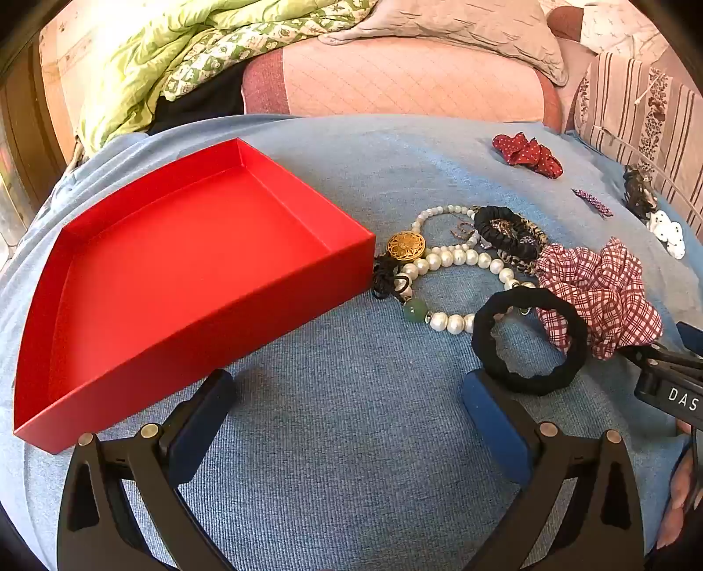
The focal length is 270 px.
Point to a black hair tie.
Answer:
(529, 347)

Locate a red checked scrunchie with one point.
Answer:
[602,294]

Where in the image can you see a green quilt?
(175, 57)

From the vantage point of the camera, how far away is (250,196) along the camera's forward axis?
213 mm

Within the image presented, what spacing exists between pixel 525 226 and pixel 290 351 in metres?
0.187

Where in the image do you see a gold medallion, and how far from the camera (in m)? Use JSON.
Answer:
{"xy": [406, 244], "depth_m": 0.161}

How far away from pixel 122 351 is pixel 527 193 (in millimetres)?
362

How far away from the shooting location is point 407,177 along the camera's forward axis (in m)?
0.233

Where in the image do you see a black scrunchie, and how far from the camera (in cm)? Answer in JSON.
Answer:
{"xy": [505, 233], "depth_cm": 15.1}

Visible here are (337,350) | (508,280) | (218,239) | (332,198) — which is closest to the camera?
(337,350)

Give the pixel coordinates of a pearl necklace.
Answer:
(457, 259)

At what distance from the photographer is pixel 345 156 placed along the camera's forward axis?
26.7cm

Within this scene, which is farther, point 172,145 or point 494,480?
point 172,145

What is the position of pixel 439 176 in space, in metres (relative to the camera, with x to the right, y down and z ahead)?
(0.087, -0.113, 0.235)

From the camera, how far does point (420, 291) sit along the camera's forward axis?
0.143m

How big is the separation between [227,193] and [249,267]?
0.114 m

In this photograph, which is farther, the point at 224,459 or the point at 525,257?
the point at 525,257

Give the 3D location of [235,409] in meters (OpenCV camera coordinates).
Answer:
(-0.049, 0.050, 0.101)

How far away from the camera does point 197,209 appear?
8.05 inches

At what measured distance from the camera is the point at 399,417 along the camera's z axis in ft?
0.322

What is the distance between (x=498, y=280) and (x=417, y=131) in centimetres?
28.9

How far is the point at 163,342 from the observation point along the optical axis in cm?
8.5

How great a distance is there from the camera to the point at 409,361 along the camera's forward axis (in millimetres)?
115
